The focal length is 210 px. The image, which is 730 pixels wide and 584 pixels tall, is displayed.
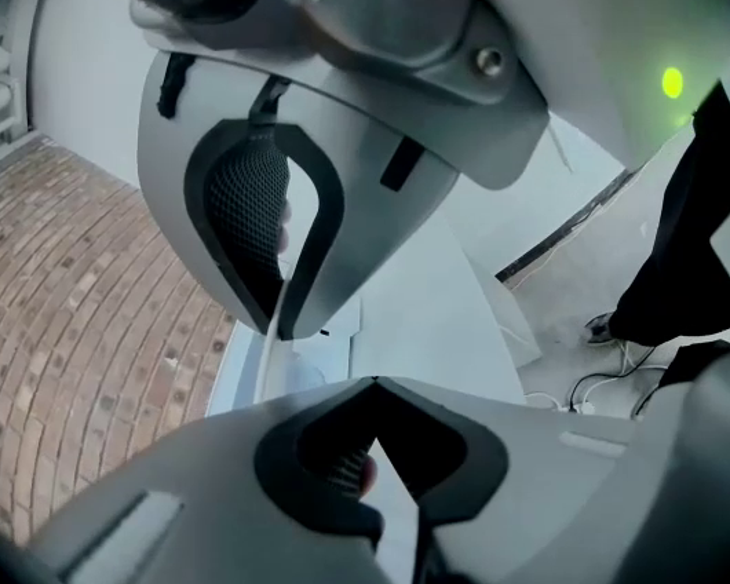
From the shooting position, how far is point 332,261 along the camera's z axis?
7.8 centimetres

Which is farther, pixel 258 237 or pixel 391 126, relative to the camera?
pixel 258 237

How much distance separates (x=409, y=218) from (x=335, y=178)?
0.027 meters

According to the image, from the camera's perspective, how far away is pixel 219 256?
0.077 metres

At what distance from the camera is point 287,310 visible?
0.101m

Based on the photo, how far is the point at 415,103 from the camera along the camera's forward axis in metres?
0.040

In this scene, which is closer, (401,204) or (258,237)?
(401,204)

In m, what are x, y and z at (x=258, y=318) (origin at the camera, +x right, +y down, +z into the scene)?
(-0.055, 0.014, 0.101)

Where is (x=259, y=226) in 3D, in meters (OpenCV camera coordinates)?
(-0.053, -0.032, 0.096)

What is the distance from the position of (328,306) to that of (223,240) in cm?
5.4

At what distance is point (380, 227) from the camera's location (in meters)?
0.068

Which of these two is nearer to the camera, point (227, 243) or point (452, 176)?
point (452, 176)

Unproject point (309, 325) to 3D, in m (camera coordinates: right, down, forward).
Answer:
(-0.028, 0.017, 0.103)

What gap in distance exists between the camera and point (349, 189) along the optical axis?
60mm

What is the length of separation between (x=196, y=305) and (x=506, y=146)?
0.761m

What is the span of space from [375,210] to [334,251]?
0.022m

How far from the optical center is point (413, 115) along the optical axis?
4.2 centimetres

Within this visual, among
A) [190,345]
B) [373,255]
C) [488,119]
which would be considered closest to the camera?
[488,119]

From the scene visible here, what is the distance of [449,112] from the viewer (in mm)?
41

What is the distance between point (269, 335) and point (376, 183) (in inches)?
3.44

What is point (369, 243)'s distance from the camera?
7.3cm

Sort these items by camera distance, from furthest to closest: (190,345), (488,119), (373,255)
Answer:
1. (190,345)
2. (373,255)
3. (488,119)
